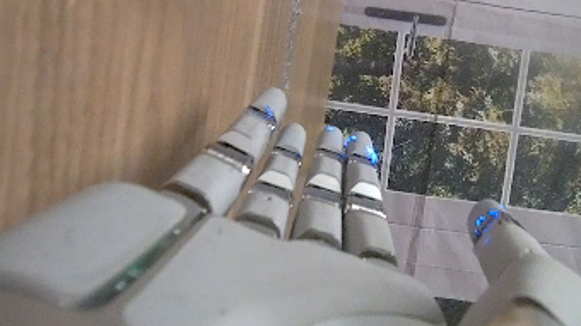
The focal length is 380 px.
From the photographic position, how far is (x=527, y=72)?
1.686ft

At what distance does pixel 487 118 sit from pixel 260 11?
42.2 centimetres

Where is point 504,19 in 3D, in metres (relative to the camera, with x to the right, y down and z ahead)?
(0.321, -0.201, 0.514)

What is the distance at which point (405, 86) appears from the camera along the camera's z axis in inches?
22.06

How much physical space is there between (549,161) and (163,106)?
1.858 ft

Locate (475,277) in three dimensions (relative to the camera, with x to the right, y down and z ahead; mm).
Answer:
(295, 171, 566)

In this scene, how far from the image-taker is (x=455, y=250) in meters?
0.568

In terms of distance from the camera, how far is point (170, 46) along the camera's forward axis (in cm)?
17.3

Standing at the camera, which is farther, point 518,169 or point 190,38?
point 518,169

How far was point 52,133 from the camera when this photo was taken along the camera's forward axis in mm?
128

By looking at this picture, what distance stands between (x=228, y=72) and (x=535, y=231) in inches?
21.22

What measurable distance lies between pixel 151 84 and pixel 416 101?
0.467 m

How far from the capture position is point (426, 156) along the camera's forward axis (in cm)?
56.3

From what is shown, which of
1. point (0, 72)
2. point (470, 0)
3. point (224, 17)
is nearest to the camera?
point (0, 72)

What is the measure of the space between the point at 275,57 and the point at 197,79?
119 mm

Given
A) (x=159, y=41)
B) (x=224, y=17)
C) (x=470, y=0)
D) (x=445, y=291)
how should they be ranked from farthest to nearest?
(x=445, y=291) → (x=470, y=0) → (x=224, y=17) → (x=159, y=41)

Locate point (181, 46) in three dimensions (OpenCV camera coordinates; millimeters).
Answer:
(-44, -47, 181)

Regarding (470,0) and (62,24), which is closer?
(62,24)

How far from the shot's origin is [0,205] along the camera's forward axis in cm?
11.8

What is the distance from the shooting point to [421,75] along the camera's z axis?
0.553 m

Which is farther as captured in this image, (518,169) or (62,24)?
(518,169)

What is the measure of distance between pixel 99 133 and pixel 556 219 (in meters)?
0.617

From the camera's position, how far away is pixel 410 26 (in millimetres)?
549
